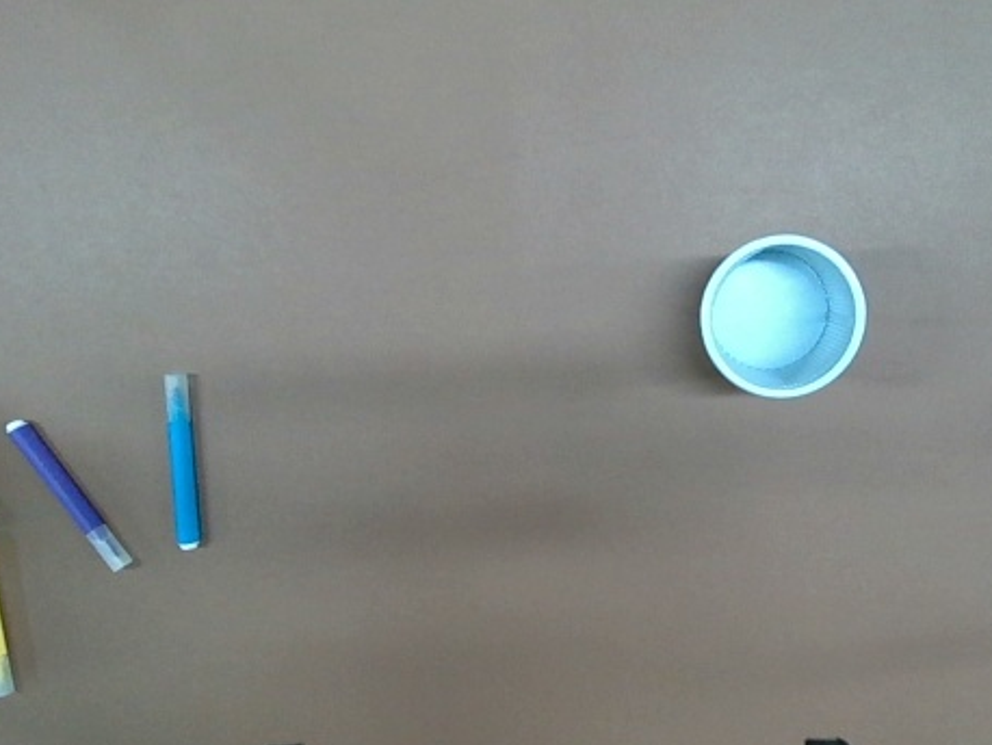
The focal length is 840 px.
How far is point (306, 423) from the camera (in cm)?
60.0
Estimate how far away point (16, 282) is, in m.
0.594
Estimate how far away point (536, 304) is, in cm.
56.7
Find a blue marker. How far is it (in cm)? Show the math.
Location: (24, 436)
Opposite edges: (13, 420), (123, 565)
Span in pixels = √((123 - 13)² + (565 - 420)²) = 182 px
True span ≈ 13.0 cm
Depth = focal length · true span / span in pixels = 840 · 13.0 / 182 = 60.0 cm
